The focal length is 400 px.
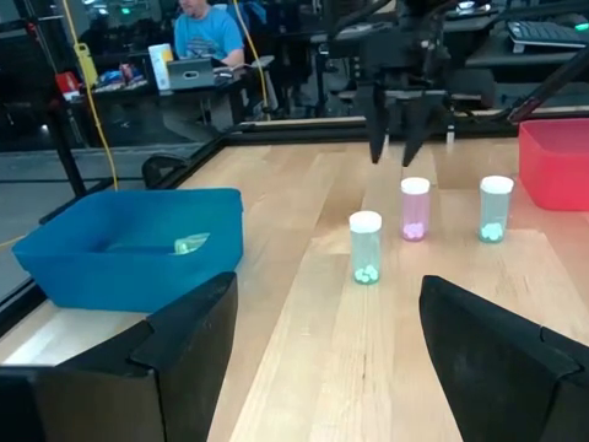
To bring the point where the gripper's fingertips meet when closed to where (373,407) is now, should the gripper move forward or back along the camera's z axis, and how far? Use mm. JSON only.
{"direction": "forward", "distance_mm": 135}

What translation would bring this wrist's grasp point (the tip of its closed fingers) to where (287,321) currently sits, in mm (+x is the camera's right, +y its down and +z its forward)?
(-16, 62, 215)

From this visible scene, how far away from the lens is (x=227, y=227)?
370 mm

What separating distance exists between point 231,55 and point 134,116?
1525mm

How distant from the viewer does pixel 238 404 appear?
25.6cm

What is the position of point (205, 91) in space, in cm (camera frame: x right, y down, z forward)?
(-49.1, -71.3, 219.0)

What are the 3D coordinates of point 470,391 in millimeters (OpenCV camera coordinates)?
(36, 35, 80)

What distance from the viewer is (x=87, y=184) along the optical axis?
10.131 ft

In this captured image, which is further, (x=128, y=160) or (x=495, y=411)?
(x=128, y=160)

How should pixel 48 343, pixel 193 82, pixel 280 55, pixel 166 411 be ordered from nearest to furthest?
pixel 166 411
pixel 48 343
pixel 193 82
pixel 280 55

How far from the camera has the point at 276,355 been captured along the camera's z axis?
0.29 meters

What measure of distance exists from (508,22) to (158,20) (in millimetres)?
2365

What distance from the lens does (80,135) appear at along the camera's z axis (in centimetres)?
356.9

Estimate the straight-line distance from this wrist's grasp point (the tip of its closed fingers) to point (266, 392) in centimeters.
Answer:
18.2

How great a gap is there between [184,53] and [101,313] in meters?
2.25

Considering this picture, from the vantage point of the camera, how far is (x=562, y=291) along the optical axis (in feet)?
1.06

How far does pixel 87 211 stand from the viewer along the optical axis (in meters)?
0.43

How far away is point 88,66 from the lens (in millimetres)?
2476

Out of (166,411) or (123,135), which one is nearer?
(166,411)

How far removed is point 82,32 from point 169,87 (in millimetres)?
1028

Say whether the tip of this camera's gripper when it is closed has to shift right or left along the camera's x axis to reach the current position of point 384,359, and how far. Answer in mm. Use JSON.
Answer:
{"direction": "right", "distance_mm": 53}

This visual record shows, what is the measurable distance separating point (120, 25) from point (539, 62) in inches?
106.53

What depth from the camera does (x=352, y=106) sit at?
46.3cm

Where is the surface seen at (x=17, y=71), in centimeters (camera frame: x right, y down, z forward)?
(-167.4, -90.2, 238.3)

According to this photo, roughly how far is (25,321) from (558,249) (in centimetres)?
50.3

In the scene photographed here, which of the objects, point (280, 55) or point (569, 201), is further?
point (280, 55)

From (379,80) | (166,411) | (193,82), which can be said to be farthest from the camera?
(193,82)
